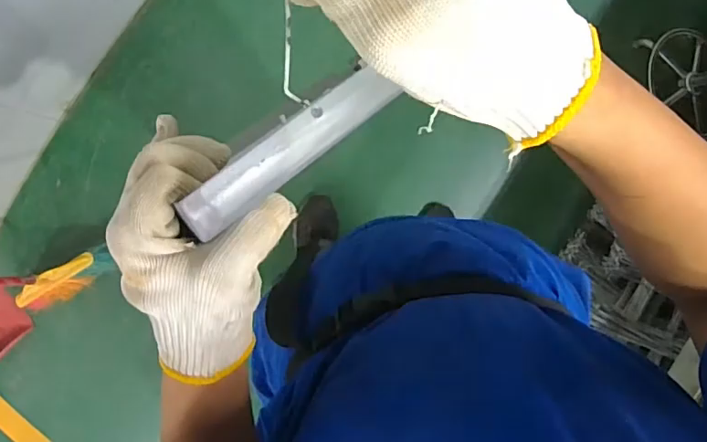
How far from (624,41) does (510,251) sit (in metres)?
1.214

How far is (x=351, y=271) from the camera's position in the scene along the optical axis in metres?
0.530

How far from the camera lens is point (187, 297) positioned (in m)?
0.283

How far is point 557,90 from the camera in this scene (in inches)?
7.31

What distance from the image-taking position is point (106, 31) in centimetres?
120.5

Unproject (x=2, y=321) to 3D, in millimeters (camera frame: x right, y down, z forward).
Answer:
(-972, 305, 1342)

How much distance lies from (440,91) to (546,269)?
384 mm

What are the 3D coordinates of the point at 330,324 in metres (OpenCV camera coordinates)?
(-0.019, 0.087, 0.471)

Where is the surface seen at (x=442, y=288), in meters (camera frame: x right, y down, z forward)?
(0.073, 0.055, 0.455)

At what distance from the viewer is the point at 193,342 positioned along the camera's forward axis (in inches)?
11.85

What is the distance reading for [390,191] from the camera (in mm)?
1354

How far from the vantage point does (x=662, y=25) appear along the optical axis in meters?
1.374

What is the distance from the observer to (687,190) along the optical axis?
9.14 inches

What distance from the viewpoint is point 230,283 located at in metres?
0.282

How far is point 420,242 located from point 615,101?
330mm
